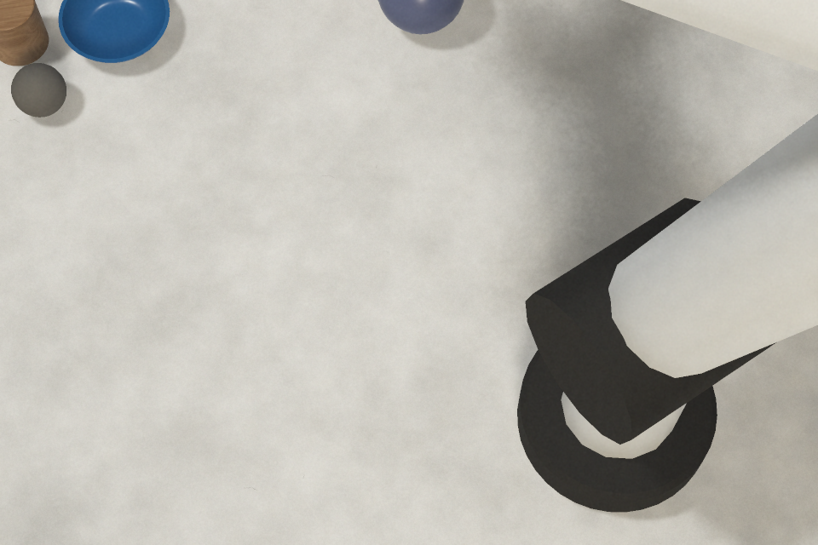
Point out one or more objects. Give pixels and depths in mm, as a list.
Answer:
- bowl [112, 27]: 1129 mm

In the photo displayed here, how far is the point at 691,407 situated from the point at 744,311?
339 millimetres

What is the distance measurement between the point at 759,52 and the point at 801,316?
1.797 ft

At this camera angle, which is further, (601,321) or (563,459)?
(563,459)

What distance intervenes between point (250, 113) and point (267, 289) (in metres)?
0.144

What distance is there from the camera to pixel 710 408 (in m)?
0.972

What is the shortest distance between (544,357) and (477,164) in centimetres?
25.1

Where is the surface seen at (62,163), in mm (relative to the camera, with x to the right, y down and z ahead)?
(-255, -81, 1085)

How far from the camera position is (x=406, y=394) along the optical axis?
3.321 ft

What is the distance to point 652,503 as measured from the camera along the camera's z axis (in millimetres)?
969

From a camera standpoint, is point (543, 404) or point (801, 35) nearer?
point (801, 35)

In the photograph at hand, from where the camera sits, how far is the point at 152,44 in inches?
43.43

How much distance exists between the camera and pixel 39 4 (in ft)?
3.748

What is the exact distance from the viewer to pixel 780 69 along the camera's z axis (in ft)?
3.675

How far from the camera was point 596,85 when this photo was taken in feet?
3.654

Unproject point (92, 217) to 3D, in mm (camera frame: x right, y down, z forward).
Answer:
(-229, -40, 1067)

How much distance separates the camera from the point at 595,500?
0.957 m

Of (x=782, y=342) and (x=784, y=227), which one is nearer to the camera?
(x=784, y=227)
